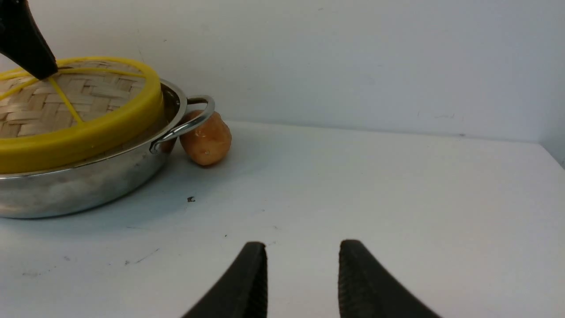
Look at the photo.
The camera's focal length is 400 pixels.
Estimate the true distance between point x=372, y=148 and point x=48, y=250. Use millimeters. Return JSON.
=> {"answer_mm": 375}
How far into the scene is point x=326, y=198, counting from the camera? Use millimeters. Return JSON.
=> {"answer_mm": 425}
What's the z-distance of the pot near x=88, y=186 from the camera? Use millimeters. Return JSON.
=> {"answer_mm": 362}
